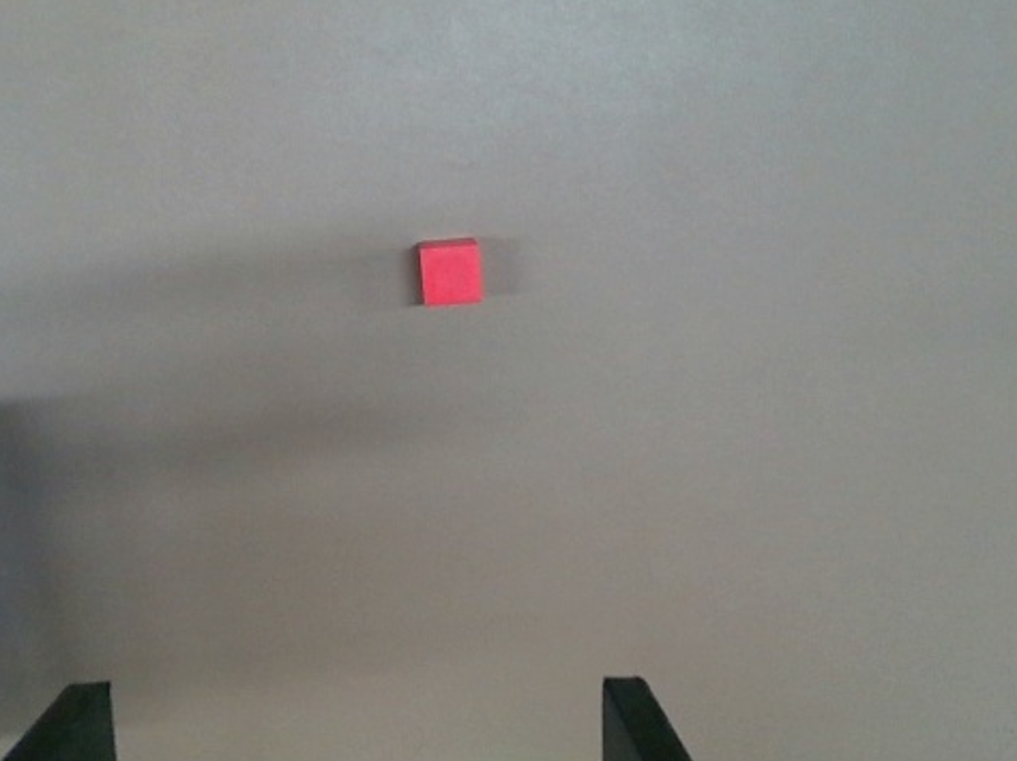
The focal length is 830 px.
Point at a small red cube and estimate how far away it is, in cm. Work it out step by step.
Location: (449, 262)
Edges: (448, 241), (453, 303)
Span in pixels = sqrt((453 - 448)^2 + (303 - 241)^2) = 62 px
Real span ≈ 3.7 cm
Depth = focal length * real span / span in pixels = 830 * 3.7 / 62 = 49.5 cm
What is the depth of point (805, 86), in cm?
49.8
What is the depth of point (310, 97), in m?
0.499
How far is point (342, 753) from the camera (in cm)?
64.2
